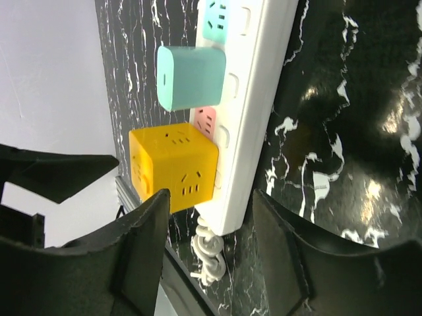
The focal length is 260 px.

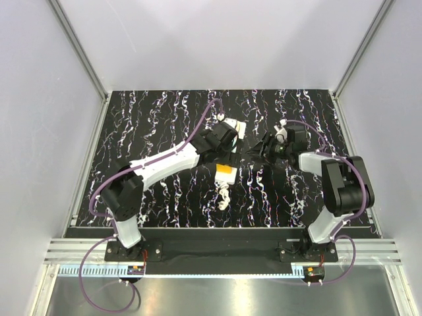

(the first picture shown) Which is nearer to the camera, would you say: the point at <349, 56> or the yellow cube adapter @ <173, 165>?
the point at <349, 56>
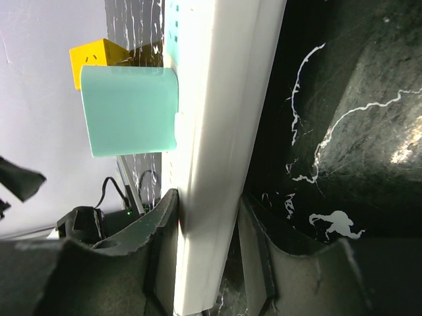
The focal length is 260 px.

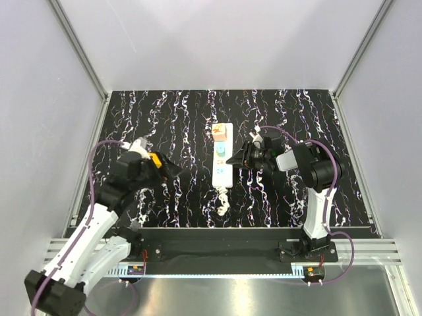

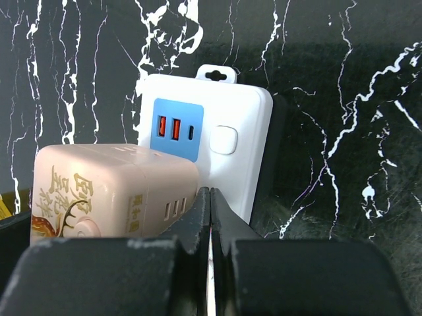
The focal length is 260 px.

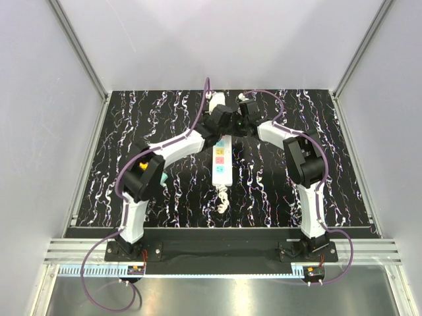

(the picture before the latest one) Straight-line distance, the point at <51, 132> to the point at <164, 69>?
16.4 centimeters
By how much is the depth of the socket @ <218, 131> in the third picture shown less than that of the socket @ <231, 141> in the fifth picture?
3.9 centimeters
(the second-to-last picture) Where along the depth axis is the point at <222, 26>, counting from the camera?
16.9 centimeters
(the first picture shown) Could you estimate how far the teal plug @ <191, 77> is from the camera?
17.7 centimeters
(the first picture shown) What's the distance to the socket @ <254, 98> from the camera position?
17.8 centimeters
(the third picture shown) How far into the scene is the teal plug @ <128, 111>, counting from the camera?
12.2 centimeters
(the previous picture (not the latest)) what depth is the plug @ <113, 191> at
9.2 centimeters
